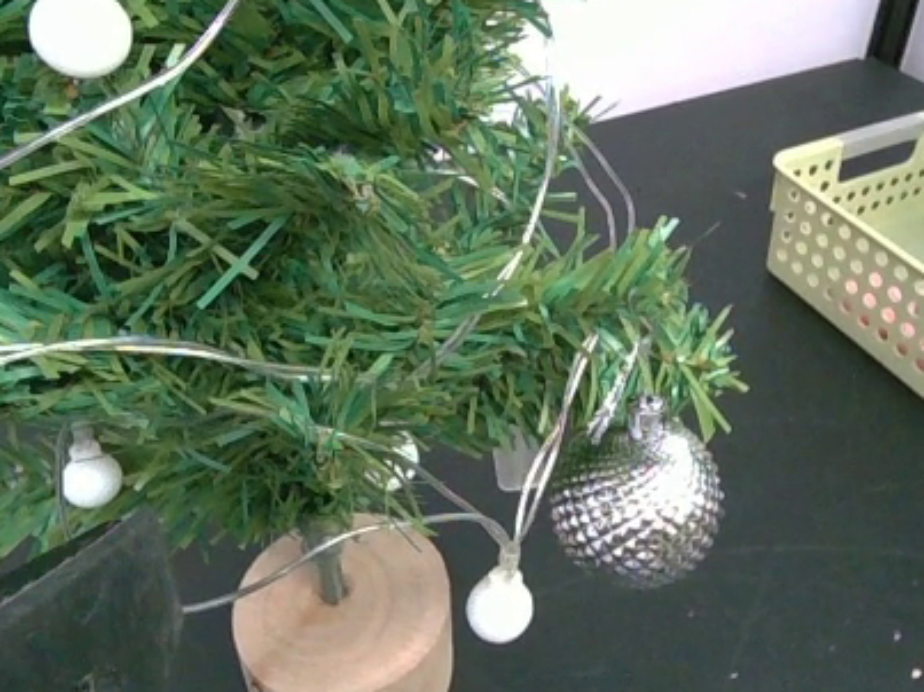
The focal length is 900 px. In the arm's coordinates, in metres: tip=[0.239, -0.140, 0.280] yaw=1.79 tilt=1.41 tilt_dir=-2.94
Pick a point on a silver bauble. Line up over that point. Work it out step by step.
Silver bauble: pixel (638, 500)
Going straight down, the gripper lands: below the picture
Offset right in the picture ≈ 0.018 m
Offset up in the picture ≈ 0.095 m
Picture right, in the arm's axes = (cos(yaw), sin(yaw)) = (cos(1.79), sin(1.79)) = (-0.217, 0.976)
Picture up, in the arm's axes = (-sin(yaw), cos(yaw)) = (-0.976, -0.217)
Move = offset right × picture right + offset up × picture up = 0.018 × (-0.217, 0.976) + 0.095 × (-0.976, -0.217) = (-0.097, -0.003) m
Goal = tip + move = (0.239, -0.140) + (-0.097, -0.003) = (0.142, -0.143) m
Length of the move = √((-0.097)² + (-0.003)²) = 0.097 m
Lined up before the move (within 0.02 m)? 0.097 ≥ 0.02, so no
